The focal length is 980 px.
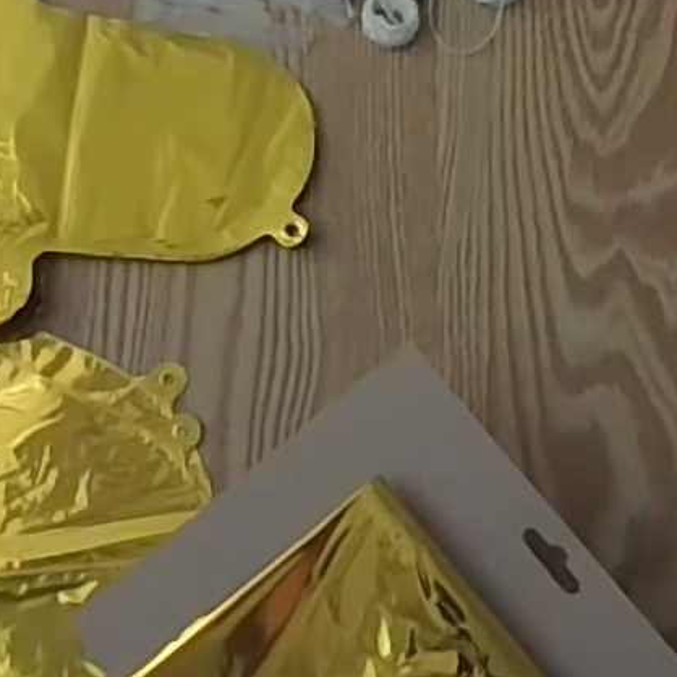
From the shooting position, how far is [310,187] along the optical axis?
0.452m

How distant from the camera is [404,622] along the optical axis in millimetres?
348

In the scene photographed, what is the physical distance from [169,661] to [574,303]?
22.7 centimetres

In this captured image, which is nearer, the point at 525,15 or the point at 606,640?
the point at 606,640

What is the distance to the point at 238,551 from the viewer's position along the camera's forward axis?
0.362 meters

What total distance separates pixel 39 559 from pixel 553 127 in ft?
0.981

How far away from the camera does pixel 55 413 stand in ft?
1.422

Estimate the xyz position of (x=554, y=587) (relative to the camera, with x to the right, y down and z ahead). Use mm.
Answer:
(79, 90, 349)

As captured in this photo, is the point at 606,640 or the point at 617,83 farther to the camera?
the point at 617,83

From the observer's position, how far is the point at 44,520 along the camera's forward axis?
1.378ft

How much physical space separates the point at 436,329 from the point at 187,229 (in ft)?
0.401

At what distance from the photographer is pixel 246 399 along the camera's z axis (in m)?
0.430

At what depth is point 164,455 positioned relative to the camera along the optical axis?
42.4 centimetres

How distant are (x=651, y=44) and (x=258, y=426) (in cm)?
25.7

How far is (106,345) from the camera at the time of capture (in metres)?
0.440

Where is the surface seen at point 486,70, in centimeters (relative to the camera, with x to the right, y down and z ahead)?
(7.0, -12.6, 46.3)

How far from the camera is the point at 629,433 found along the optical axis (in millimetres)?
416

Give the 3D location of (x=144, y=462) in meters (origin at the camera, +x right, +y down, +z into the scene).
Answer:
(-0.083, 0.054, 0.424)

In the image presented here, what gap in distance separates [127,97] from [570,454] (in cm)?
26.2

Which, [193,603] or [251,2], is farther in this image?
[251,2]

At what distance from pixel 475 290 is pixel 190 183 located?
0.457 ft
